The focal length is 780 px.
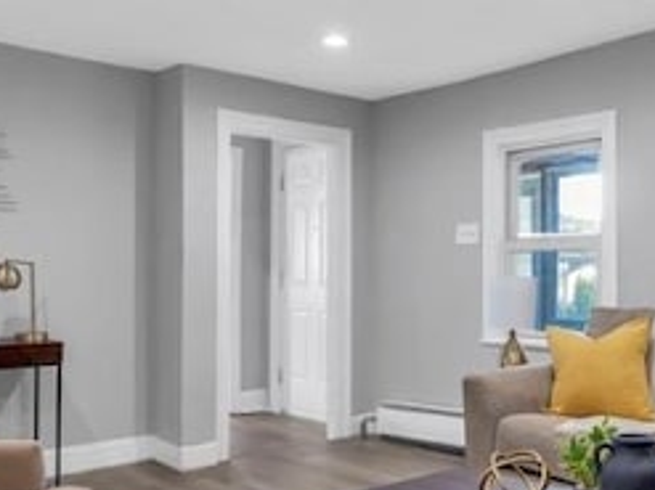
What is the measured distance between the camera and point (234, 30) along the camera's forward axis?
4060mm

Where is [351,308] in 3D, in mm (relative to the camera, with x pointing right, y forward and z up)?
(181, 5397, -448)

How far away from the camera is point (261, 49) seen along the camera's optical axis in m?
4.37

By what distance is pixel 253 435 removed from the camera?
541 centimetres

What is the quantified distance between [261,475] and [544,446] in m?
1.86

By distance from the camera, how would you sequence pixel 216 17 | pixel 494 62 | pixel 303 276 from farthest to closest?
1. pixel 303 276
2. pixel 494 62
3. pixel 216 17

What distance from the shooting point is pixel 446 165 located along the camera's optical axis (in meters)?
5.02

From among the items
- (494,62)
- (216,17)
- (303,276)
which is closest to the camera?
(216,17)

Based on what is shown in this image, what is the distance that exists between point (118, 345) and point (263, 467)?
3.69 feet

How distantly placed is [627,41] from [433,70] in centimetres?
116

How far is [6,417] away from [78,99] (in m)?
1.81

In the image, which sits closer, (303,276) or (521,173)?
(521,173)

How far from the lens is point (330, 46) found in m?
4.30

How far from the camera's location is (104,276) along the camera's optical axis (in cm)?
469

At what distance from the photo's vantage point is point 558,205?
15.0 feet

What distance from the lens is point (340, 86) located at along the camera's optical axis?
17.0 feet

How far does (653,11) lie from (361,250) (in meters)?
2.51

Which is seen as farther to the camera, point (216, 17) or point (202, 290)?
point (202, 290)

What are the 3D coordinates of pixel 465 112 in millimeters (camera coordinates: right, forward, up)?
(884, 4933, 826)

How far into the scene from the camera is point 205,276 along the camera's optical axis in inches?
184

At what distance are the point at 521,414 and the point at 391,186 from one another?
2465 millimetres

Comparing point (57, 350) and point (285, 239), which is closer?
point (57, 350)

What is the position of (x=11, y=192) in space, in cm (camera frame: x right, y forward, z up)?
(-168, 440, 27)
